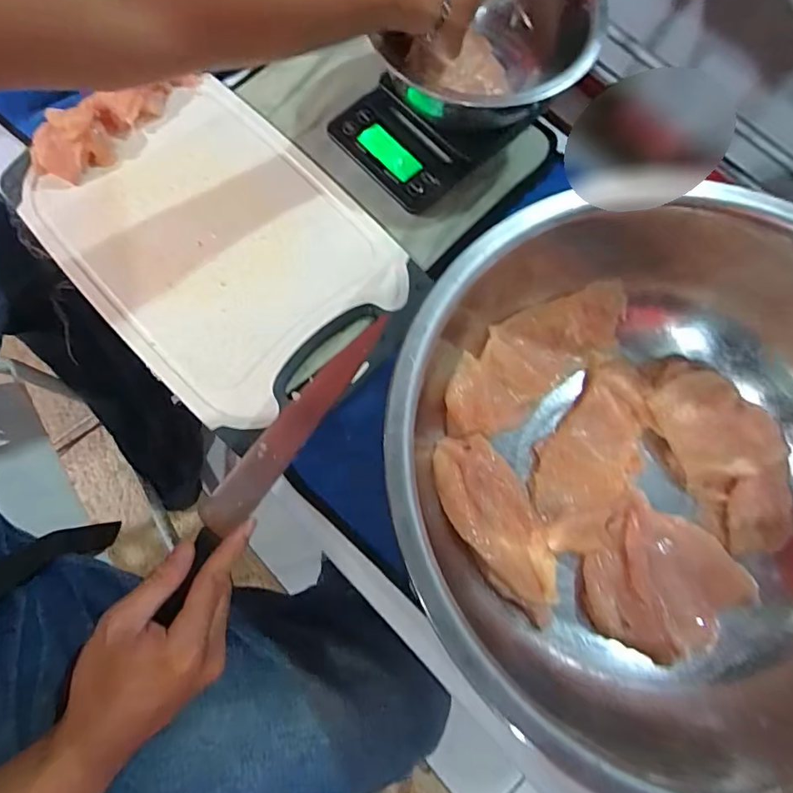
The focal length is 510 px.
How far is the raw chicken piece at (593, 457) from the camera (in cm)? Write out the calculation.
Opposite edges: (637, 385), (544, 532)
Physical size ≈ 13.7 cm
Size in the image = √((637 - 544)² + (532 - 385)²) = 174 px
Depth = focal length × physical size / size in the image = 510 × 13.7 / 174 = 40.2 cm
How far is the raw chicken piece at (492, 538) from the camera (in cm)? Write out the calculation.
Opposite edges: (442, 437), (553, 605)
Physical size ≈ 15.2 cm
Size in the image = √((553 - 442)² + (605 - 437)²) = 201 px
Depth = focal length × physical size / size in the image = 510 × 15.2 / 201 = 38.6 cm
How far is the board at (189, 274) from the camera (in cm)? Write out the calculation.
Opposite edges: (37, 175), (263, 428)
Physical size ≈ 30.6 cm
Size in the image = √((263 - 37)² + (428 - 175)²) = 339 px
Depth = focal length × physical size / size in the image = 510 × 30.6 / 339 = 46.0 cm
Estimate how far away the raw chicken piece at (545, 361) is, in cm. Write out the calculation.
Opposite edges: (446, 431), (622, 287)
Physical size ≈ 18.4 cm
Size in the image = √((622 - 446)² + (431 - 287)²) = 227 px
Depth = focal length × physical size / size in the image = 510 × 18.4 / 227 = 41.3 cm
